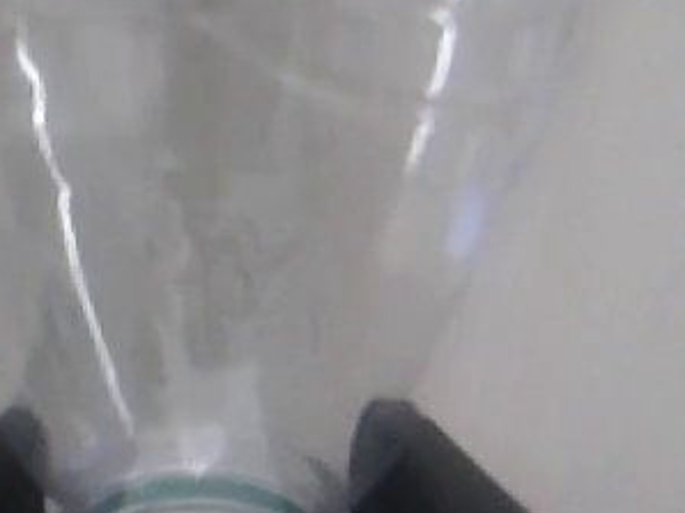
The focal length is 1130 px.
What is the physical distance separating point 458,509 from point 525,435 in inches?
2.30

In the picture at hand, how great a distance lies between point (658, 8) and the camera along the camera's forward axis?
0.471ft

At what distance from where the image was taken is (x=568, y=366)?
0.16 meters

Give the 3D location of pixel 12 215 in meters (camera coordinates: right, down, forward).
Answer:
(-0.038, -0.005, 0.127)

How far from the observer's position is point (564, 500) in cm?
16.4

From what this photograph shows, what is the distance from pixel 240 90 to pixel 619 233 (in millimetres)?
54

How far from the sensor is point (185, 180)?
13.2cm

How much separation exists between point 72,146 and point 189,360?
0.03 metres

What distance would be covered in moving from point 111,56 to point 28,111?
0.037ft

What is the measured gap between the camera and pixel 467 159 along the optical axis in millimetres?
143

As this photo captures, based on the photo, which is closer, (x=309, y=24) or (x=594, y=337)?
(x=309, y=24)

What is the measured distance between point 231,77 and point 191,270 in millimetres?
24

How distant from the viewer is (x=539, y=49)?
0.460 ft

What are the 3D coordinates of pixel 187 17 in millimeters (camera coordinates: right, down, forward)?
(-17, -27, 126)

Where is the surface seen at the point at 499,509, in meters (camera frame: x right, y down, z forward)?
(0.014, 0.023, 0.103)

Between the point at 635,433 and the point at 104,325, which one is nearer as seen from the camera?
the point at 104,325

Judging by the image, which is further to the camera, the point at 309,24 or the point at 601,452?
the point at 601,452

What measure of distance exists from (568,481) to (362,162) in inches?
2.25

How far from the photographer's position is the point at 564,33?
140mm

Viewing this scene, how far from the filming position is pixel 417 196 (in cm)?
14.2

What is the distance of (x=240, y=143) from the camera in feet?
0.44
